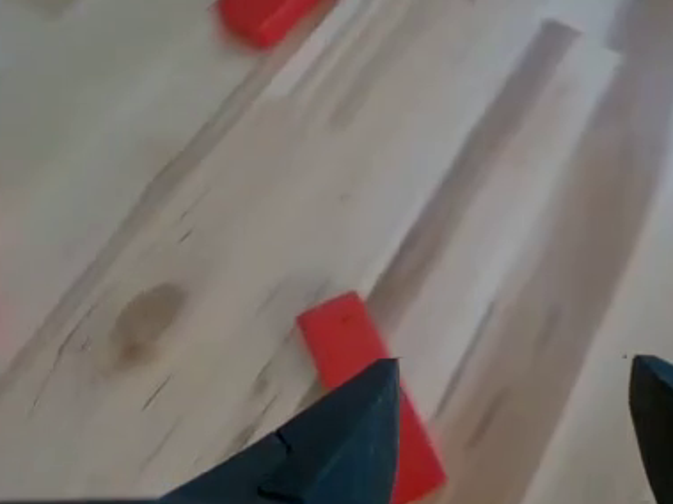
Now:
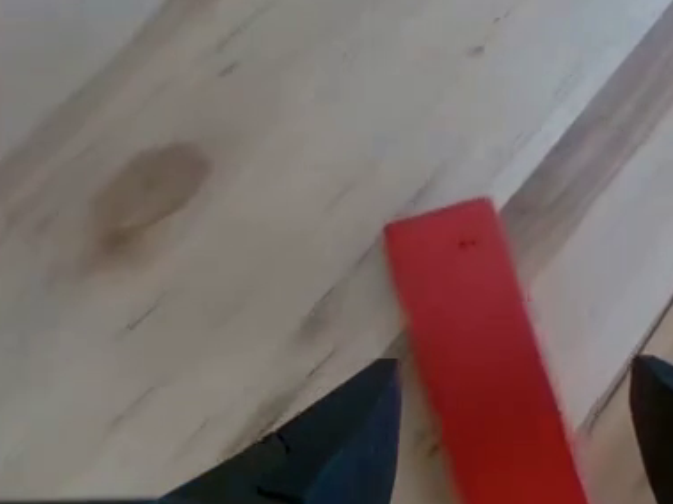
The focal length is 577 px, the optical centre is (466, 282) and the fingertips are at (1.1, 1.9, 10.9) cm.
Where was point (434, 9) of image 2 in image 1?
[315, 176]
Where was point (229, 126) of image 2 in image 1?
[195, 268]
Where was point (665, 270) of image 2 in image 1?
[469, 317]
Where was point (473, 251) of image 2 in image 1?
[350, 322]
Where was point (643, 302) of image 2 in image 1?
[459, 340]
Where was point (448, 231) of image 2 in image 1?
[334, 313]
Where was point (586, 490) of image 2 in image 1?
[435, 450]
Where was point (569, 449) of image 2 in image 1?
[422, 430]
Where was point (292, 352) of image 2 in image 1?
[250, 401]
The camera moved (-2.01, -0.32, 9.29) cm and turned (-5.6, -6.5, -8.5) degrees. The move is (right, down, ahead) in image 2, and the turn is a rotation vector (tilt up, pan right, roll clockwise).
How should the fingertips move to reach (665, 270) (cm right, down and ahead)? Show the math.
Match in image 1: (469, 317)
Lens distortion: small
Corrected for the turn = (469, 317) rotated by (5.6, 6.5, 8.5) degrees = (533, 266)
Disparity in x = 533 - 665 = -132 px
Pixels from centre = 533 - 466 = 67 px
Depth = (focal length × move right - pixels from centre × move ahead) / disparity = (577 × (-2.01) - 67 × 9.29) / (-132) = (-1159.77 - 622.43) / (-132) = -1782.2 / (-132) = 13.5 cm
Right of the camera = (x - centre x) × depth / focal length = (665 - 466) × 13.5 / 577 = 4.7 cm
Down from the camera = (y - centre y) × depth / focal length = (270 - 282) × 13.5 / 577 = -0.3 cm
Offset = (right, down, depth) - fingertips = (4.7, -0.3, 13.5) - (1.1, 1.9, 10.9) = (3.6, -2.2, 2.6) cm
Would closing now pinch that exact spot? no
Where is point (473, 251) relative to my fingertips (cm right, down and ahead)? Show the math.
Match in image 1: (350, 322)
Lens distortion: small
Corrected for the turn = (350, 322) rotated by (5.6, 6.5, 8.5) degrees = (416, 253)
Disparity in x = 416 - 473 = -57 px
Pixels from centre = 416 - 466 = -50 px
Depth = (focal length × move right - pixels from centre × move ahead) / disparity = (577 × (-2.01) - (-50) × 9.29) / (-57) = (-1159.77 - (-464.5)) / (-57) = -695.27 / (-57) = 12.2 cm
Right of the camera = (x - centre x) × depth / focal length = (473 - 466) × 12.2 / 577 = 0.1 cm
Down from the camera = (y - centre y) × depth / focal length = (251 - 282) × 12.2 / 577 = -0.7 cm
Offset = (right, down, depth) - fingertips = (0.1, -0.7, 12.2) - (1.1, 1.9, 10.9) = (-1.0, -2.6, 1.3) cm
Would closing now pinch that exact spot? no
